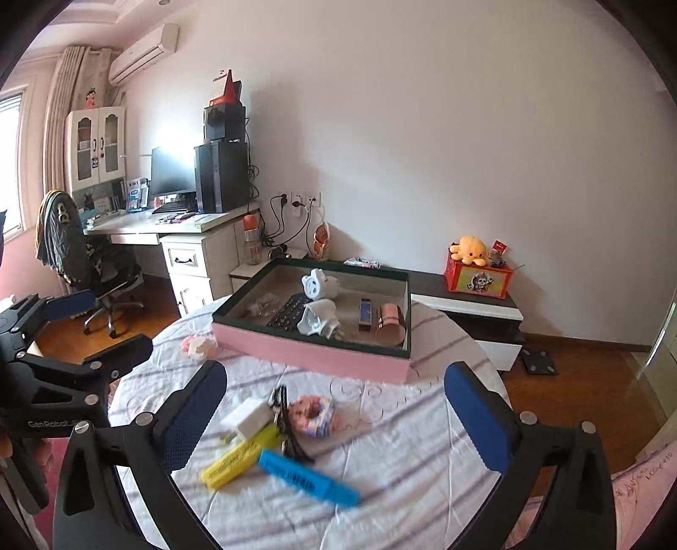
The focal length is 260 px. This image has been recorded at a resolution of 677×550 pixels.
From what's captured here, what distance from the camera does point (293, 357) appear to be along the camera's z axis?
0.34 metres

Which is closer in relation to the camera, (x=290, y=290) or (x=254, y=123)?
(x=290, y=290)

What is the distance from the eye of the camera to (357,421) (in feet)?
0.87

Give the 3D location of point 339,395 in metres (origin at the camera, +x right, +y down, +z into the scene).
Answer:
(0.007, 0.129, 0.301)

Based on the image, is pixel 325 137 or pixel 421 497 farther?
pixel 325 137

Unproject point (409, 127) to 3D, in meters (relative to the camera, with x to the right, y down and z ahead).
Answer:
(0.383, -0.815, 1.086)

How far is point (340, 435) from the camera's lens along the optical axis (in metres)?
0.25

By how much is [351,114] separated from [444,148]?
505 millimetres

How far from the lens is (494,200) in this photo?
112.6 cm

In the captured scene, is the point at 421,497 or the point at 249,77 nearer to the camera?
the point at 421,497

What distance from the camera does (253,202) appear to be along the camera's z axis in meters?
1.40

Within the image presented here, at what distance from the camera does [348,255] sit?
1.47m

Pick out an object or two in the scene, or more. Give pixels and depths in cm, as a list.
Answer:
- low dark cabinet [465,302]: 110.9 cm
- copper cylinder [390,321]: 36.4 cm
- slim blue box [365,313]: 43.1 cm
- pink toy [312,416]: 25.5 cm
- blue highlighter [309,477]: 18.8 cm
- yellow highlighter [241,455]: 20.8 cm

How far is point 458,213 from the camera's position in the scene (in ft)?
3.98

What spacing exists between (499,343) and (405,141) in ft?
3.59

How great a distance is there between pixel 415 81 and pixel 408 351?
4.434 ft

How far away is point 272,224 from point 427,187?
2.943 ft

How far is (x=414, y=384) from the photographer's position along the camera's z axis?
31.4 cm
